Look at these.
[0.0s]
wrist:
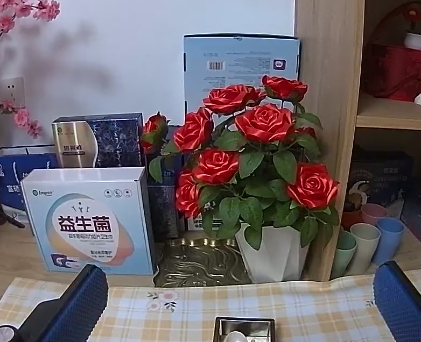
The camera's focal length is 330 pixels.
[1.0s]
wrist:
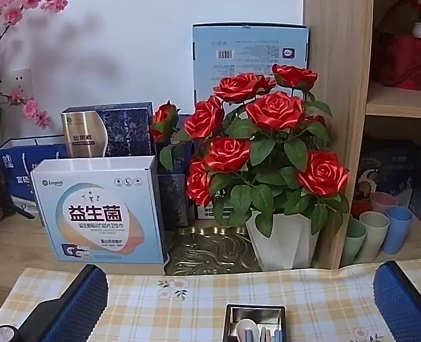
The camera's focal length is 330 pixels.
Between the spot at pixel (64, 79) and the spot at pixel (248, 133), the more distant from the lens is the spot at pixel (64, 79).
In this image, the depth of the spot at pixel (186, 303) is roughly 576 millimetres.
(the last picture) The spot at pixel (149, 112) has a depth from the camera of 716 millimetres.
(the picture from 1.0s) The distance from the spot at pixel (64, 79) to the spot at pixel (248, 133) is 636 millimetres.
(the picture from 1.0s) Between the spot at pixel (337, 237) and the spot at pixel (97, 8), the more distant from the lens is the spot at pixel (97, 8).
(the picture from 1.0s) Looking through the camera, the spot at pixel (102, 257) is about 717 millimetres away.
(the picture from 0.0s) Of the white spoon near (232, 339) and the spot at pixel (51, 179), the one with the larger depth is the spot at pixel (51, 179).
